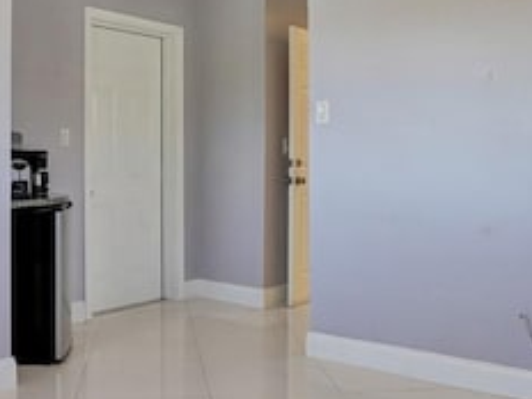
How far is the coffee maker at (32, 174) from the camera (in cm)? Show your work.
Endpoints: (30, 149), (30, 199)
Real size ≈ 29.8 cm
Apparent size = 199 - 149 = 50 px
Focal length ≈ 660 px
Depth = focal length * real size / apparent size = 660 * 29.8 / 50 = 393.4 cm
